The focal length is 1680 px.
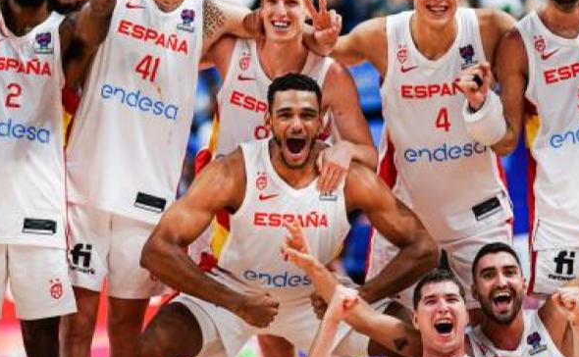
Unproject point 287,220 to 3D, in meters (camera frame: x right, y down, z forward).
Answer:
(-0.01, 0.19, 7.75)

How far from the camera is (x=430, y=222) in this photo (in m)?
8.30

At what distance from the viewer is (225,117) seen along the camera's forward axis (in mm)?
8331

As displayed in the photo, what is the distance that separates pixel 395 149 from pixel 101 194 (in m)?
1.48

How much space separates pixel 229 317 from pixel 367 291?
0.67m

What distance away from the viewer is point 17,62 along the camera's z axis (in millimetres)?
7925

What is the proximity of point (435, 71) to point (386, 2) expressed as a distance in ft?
30.0

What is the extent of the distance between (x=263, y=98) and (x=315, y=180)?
0.65 meters

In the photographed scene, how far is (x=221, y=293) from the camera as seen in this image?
7539mm

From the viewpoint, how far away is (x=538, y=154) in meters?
8.26

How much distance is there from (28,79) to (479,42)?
2.21 m

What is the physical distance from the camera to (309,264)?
7260 millimetres

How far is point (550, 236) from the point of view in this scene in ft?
26.7

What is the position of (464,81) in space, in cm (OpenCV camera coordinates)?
(81, -45, 777)

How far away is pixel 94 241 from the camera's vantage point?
8022mm

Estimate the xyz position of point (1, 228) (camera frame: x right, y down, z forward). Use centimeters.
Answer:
(-133, 23, 777)

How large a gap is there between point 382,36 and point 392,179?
0.72m

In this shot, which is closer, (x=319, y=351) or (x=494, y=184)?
(x=319, y=351)

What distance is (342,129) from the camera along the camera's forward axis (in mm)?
8161
